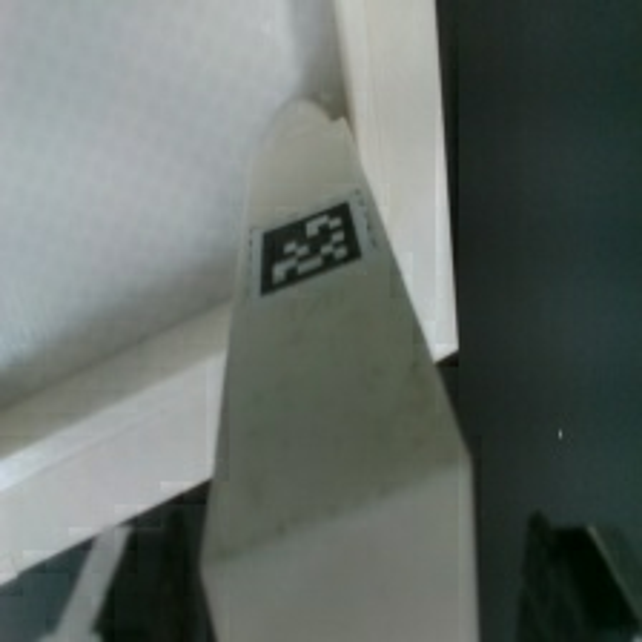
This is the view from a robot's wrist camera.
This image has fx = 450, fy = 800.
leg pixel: <322, 374>
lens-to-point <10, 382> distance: 18.4 cm.
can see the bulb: NO.
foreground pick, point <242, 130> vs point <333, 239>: Point <333, 239>.
